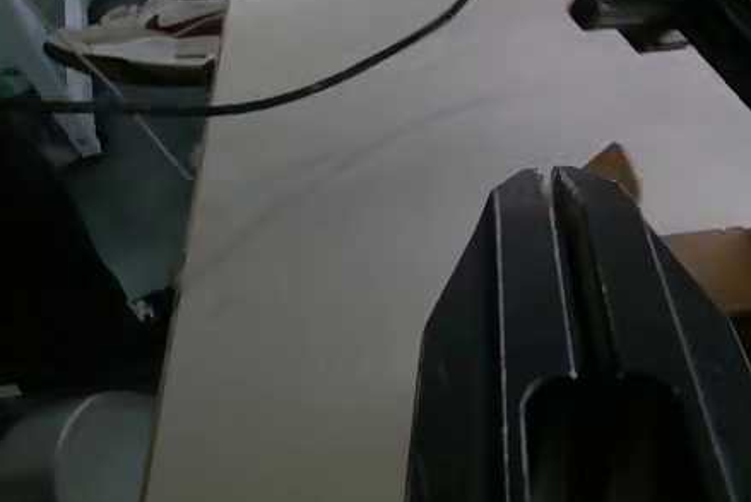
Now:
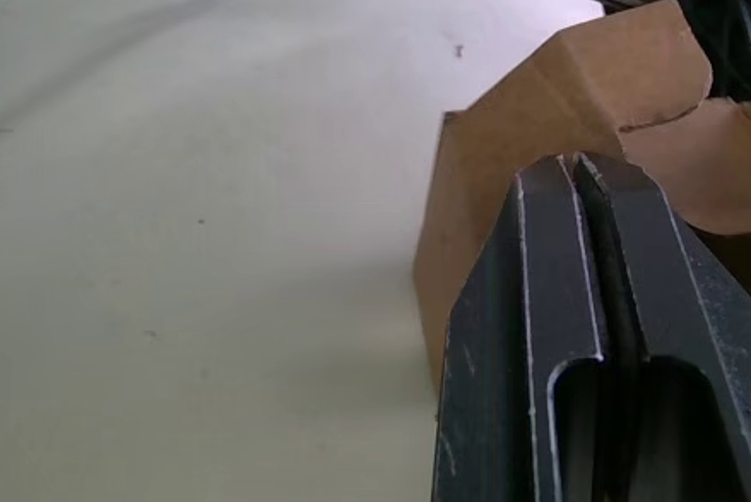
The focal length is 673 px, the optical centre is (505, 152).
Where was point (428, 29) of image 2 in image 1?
hidden
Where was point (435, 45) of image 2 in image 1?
hidden
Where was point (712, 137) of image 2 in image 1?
[716, 252]
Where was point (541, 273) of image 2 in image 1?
on the gripper
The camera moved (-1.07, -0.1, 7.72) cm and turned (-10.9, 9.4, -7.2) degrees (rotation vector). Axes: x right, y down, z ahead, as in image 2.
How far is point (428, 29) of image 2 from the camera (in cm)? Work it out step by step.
Match in image 1: hidden, so can't triangulate
Depth ≈ 22.2 cm
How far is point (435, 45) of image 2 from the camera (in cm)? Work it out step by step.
Match in image 1: hidden, so can't triangulate
Depth ≈ 21.9 cm
